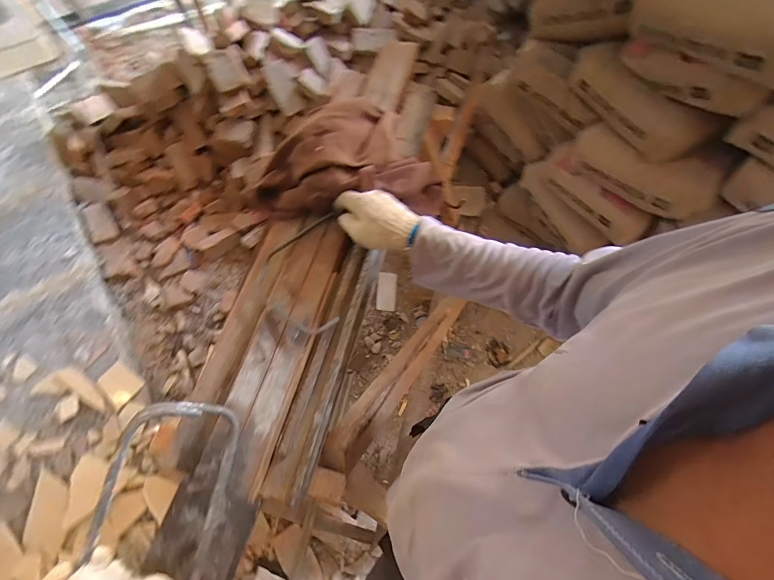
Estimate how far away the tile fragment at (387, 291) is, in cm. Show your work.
Edges: (388, 272), (385, 311)
True size ≈ 16.5 cm
Size in the image = √((388 - 385)² + (311 - 272)²) = 39 px
Focal length ≈ 360 px
Depth = focal length × true size / size in the image = 360 × 16.5 / 39 = 152.3 cm
